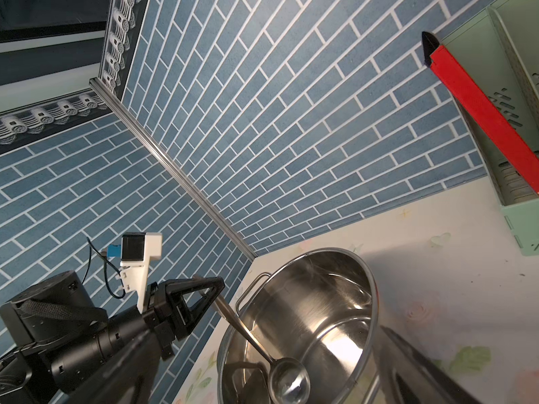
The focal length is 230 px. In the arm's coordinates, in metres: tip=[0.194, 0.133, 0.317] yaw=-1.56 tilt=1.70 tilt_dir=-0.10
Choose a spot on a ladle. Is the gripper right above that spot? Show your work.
Ladle: at (249, 338)
Spot straight below the gripper: below the picture
Error right in the picture ~ -0.151 m
Error up in the picture ~ 0.220 m
Picture right, in the arm's axes = (cos(yaw), sin(yaw)) = (cos(-1.56), sin(-1.56)) = (0.011, -1.000)
Picture up, in the arm's axes = (-sin(yaw), cos(yaw)) = (1.000, 0.011)
Move = error right * picture right + error up * picture up = -0.151 * (0.011, -1.000) + 0.220 * (1.000, 0.011) = (0.218, 0.153) m
New position = tip + move = (0.194, 0.133) + (0.218, 0.153) = (0.412, 0.286) m
Distance to move = sqrt(0.218**2 + 0.153**2) = 0.266 m
Lined up (within 0.02 m)? 0.266 >= 0.02, so no
